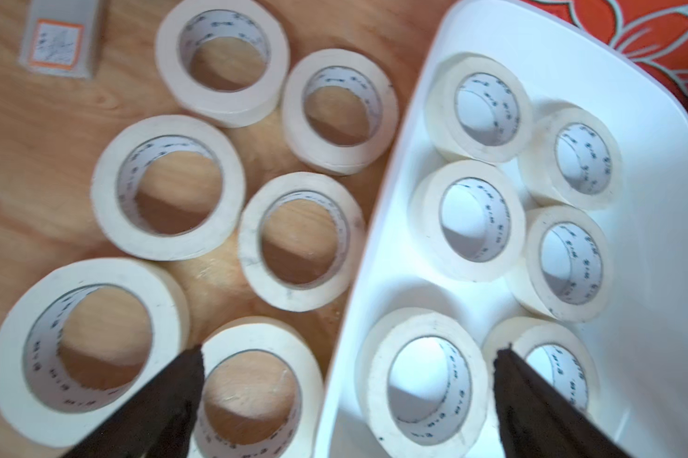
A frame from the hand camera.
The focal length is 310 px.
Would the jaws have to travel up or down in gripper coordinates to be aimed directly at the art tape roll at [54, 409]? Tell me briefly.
It's down.
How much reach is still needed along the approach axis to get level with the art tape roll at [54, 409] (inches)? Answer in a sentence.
Ignoring sideways offset, the art tape roll at [54, 409] is ahead of the fingertips along the tool axis by 3 inches.
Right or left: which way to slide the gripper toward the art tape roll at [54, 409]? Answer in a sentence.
With respect to the fingers, the art tape roll at [54, 409] is located on the left.
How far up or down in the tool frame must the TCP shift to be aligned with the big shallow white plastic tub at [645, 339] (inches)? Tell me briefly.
Move 8 inches down.
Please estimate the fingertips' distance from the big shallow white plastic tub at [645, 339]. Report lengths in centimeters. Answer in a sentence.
Right now, the big shallow white plastic tub at [645, 339] is 40 centimeters from the gripper tips.
